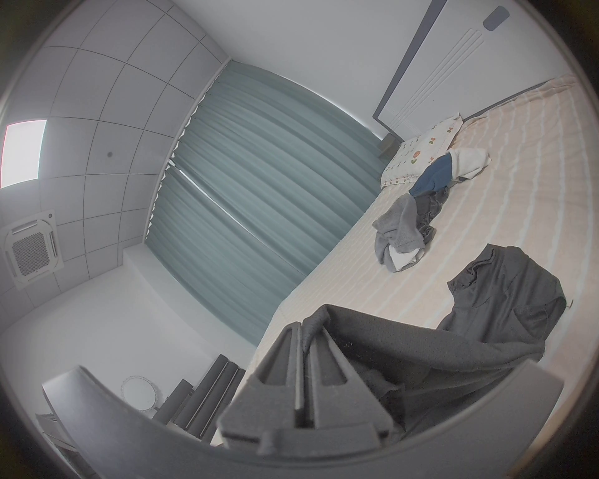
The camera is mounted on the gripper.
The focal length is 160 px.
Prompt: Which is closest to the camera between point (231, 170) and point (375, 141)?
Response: Point (375, 141)

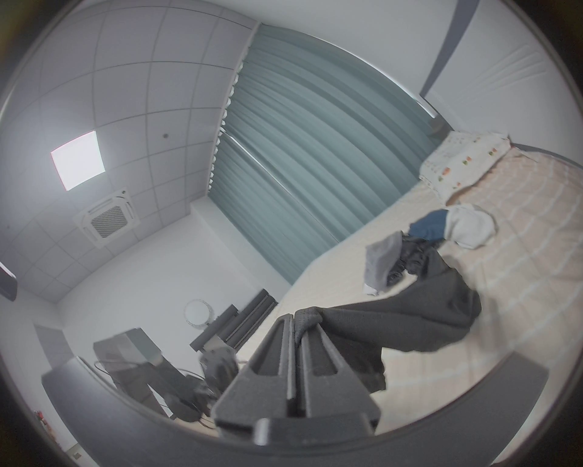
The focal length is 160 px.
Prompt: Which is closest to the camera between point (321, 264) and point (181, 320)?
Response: Point (321, 264)

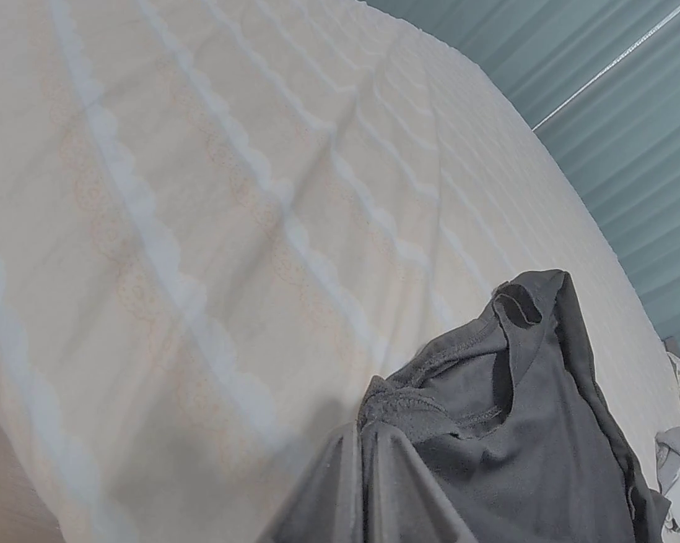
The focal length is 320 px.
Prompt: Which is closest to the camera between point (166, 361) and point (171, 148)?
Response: Point (166, 361)

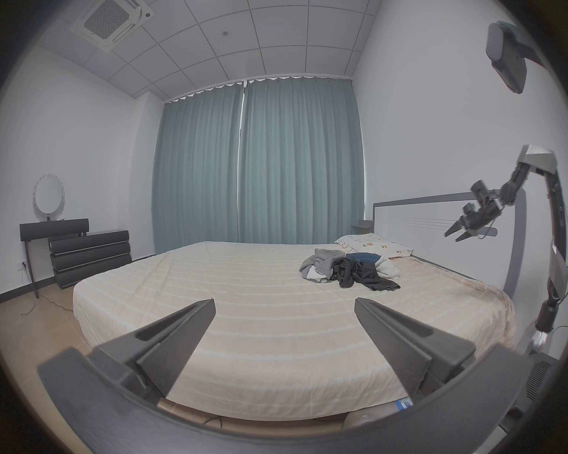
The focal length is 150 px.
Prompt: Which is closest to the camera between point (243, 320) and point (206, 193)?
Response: Point (243, 320)

